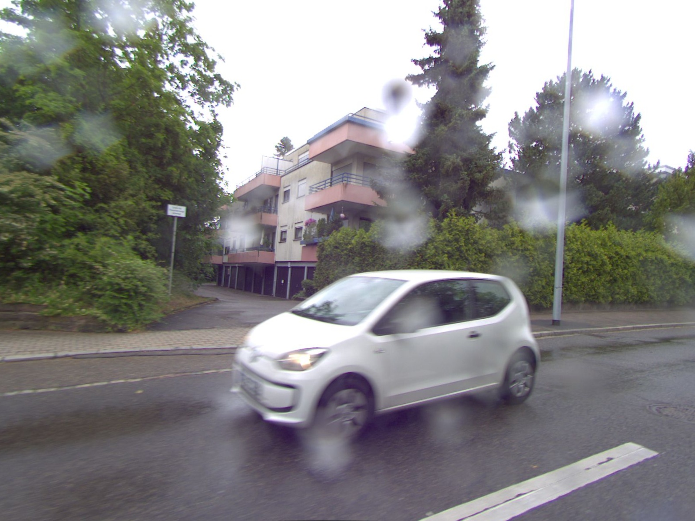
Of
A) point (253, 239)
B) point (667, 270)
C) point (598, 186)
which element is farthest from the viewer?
point (253, 239)

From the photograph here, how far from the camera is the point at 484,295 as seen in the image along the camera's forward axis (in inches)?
196

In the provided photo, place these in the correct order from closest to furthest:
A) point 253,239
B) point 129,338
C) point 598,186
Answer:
point 129,338
point 598,186
point 253,239

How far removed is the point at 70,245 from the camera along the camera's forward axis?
906cm

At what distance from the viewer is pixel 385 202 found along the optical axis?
1844 cm

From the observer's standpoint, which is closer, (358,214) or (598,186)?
(358,214)

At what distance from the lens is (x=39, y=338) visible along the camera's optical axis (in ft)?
23.1

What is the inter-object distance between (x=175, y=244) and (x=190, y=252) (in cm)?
205

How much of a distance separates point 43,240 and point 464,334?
8408 mm

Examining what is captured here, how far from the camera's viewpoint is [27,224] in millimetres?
7967

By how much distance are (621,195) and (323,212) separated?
1529 centimetres

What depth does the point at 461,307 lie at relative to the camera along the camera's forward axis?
16.1ft

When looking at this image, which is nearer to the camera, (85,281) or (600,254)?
(85,281)

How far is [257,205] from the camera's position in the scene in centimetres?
3149

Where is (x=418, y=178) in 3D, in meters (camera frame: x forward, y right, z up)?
(15.11, 2.48, 2.77)

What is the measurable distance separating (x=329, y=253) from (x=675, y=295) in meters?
16.5

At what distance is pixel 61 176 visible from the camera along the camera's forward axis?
8.80m

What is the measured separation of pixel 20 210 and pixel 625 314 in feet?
57.8

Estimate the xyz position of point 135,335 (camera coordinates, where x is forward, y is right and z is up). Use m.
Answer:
(7.54, -3.82, -1.31)

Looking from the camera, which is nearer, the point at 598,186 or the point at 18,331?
the point at 18,331

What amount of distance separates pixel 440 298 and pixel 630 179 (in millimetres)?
24407

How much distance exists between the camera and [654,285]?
1998 cm

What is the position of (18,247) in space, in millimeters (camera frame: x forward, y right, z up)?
(8166, -6511, 244)
